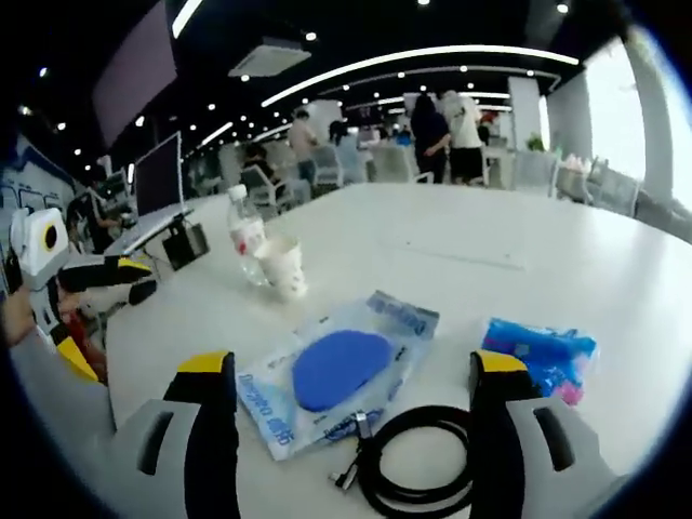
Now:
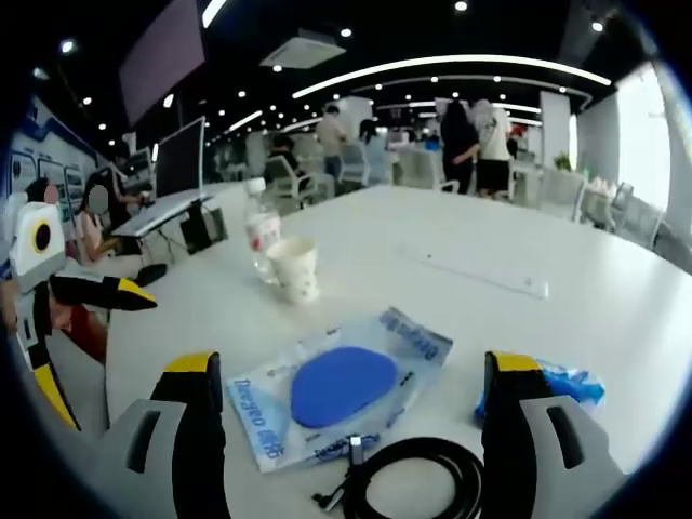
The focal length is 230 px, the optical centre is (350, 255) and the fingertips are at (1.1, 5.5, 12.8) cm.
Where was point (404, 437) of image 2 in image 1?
[407, 408]
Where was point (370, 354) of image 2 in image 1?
[362, 335]
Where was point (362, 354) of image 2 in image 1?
[355, 335]
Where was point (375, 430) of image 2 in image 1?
[378, 405]
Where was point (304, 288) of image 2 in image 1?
[293, 283]
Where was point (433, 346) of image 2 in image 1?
[422, 321]
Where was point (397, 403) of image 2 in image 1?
[395, 377]
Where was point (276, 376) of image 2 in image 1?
[276, 367]
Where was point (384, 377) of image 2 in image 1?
[379, 355]
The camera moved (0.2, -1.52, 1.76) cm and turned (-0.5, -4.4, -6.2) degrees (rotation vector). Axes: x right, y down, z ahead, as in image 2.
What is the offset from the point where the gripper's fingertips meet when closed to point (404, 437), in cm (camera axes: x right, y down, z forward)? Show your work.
Match in image 1: (407, 408)
Lens distortion: too large to triangulate
Estimated depth ≈ 14.4 cm
Right of the camera ≈ 4.6 cm
Down from the camera ≈ 15.4 cm
From the fingertips = (right, down, depth) - fingertips = (4.6, 15.4, 14.4) - (1.1, 5.5, 12.8) = (3.5, 9.9, 1.6) cm
Between the fingers? no
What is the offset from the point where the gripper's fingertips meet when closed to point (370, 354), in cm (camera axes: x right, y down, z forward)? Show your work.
Match in image 1: (362, 335)
Lens distortion: too large to triangulate
Estimated depth ≈ 21.9 cm
Right of the camera ≈ 2.0 cm
Down from the camera ≈ 10.1 cm
From the fingertips = (right, down, depth) - fingertips = (2.0, 10.1, 21.9) - (1.1, 5.5, 12.8) = (0.9, 4.6, 9.1) cm
Between the fingers? no
